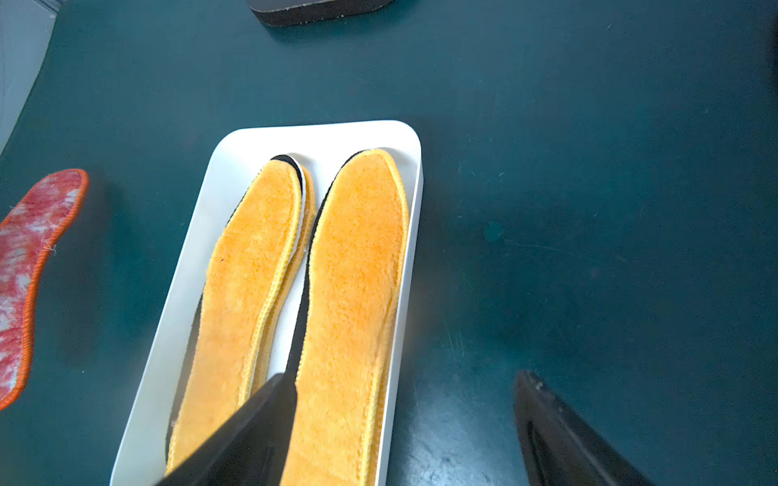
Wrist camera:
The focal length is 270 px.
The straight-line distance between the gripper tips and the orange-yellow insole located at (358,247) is 11 cm.
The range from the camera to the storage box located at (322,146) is 24 cm.
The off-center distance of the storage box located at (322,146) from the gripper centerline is 7 cm left.
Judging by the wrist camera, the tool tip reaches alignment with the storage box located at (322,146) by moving up.
